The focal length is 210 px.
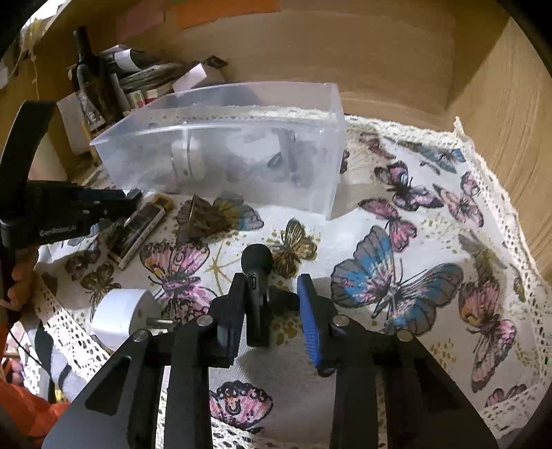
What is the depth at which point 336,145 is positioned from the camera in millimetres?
118

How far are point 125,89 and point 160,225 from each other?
0.309 m

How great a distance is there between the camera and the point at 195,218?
142mm

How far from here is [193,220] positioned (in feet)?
0.462

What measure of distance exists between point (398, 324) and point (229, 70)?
1.470 feet

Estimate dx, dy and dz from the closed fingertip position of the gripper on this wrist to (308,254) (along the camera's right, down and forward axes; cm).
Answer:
(2.5, -2.0, 1.5)

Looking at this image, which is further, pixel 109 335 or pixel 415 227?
pixel 415 227

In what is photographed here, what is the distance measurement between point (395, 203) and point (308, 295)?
0.134 meters

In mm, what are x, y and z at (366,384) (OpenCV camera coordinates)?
(26, 42, 43)

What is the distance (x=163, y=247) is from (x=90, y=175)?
276 millimetres

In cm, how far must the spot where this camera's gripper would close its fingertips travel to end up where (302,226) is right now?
5.4

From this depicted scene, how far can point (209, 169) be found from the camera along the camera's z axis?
0.161 m

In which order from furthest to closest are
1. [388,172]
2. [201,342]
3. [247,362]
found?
[388,172]
[247,362]
[201,342]

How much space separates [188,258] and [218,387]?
9.1cm

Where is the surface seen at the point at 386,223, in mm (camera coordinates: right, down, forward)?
(93, -5, 155)

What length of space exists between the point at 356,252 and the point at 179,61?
0.475 m

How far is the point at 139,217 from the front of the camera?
0.163 m

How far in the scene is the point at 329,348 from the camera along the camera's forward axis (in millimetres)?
62

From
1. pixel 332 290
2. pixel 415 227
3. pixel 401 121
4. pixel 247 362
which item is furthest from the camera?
pixel 401 121

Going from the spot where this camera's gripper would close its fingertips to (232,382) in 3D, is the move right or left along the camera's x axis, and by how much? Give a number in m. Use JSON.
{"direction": "left", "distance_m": 0.021}

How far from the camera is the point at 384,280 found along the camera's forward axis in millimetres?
125

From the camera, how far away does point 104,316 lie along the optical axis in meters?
0.081

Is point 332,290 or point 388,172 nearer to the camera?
point 332,290

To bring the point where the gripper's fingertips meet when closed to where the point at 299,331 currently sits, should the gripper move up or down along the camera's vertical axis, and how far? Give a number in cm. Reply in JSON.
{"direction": "down", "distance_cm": 2.1}

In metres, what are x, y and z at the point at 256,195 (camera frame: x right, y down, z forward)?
(-0.012, -0.027, 0.172)

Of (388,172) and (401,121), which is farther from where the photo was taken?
(401,121)

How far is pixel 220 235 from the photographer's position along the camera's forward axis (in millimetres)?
159
